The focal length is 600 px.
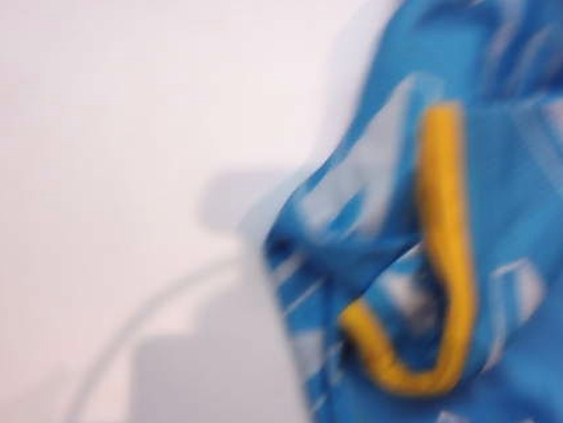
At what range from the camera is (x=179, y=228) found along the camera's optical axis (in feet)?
0.828

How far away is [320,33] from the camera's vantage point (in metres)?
0.275

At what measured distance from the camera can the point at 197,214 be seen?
0.834 ft

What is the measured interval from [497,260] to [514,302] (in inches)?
0.73

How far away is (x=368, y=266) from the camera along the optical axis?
0.792ft

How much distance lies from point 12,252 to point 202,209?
74 mm

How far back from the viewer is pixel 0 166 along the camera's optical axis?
9.88 inches

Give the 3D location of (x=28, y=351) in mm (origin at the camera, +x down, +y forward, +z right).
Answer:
(54, 238, -97)

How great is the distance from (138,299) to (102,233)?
31 mm

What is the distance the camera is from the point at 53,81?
0.260 m

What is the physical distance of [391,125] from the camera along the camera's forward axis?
0.817 feet

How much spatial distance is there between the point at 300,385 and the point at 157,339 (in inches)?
2.39

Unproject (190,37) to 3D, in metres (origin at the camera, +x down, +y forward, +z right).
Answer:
(-0.074, 0.269, -0.039)

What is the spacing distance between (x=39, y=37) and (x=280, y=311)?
15.1 cm

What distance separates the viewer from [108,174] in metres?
0.254

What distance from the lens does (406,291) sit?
0.239 m

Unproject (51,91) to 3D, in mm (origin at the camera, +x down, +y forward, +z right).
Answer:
(-49, 259, -94)

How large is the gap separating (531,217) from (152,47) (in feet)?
0.576
